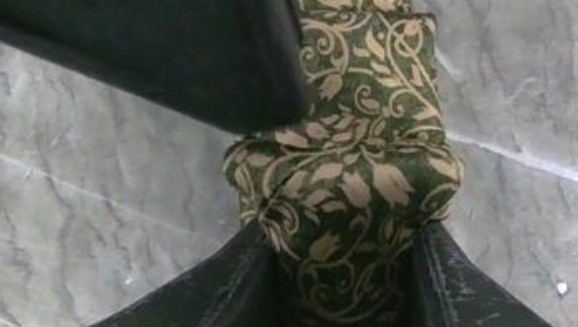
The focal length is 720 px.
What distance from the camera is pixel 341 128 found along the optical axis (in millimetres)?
133

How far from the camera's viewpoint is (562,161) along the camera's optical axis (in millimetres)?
149

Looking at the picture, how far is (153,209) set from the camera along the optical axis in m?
0.164

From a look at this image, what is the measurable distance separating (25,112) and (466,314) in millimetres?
119

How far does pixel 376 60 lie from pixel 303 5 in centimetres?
1.9

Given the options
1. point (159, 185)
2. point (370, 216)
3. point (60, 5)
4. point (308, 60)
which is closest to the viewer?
point (60, 5)

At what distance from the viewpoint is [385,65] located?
140 millimetres

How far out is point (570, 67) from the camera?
0.485 feet

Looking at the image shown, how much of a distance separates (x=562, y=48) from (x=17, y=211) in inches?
4.97

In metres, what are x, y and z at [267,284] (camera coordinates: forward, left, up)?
(0.110, 0.003, -0.018)

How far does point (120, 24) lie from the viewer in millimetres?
90

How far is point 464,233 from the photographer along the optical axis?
152 mm

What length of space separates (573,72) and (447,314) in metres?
0.083

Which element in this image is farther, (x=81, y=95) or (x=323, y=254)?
(x=81, y=95)

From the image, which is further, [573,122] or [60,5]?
[573,122]

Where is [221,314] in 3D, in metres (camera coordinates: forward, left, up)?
(0.088, 0.008, -0.018)

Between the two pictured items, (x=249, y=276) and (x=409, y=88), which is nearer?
(x=249, y=276)

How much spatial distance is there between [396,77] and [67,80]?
0.076m

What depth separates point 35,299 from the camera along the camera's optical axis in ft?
0.555

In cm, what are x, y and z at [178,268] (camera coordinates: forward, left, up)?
(16.4, 2.4, -2.3)

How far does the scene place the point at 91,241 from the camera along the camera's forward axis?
16.7cm

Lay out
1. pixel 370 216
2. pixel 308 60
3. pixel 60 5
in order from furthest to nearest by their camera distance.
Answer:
pixel 308 60 → pixel 370 216 → pixel 60 5
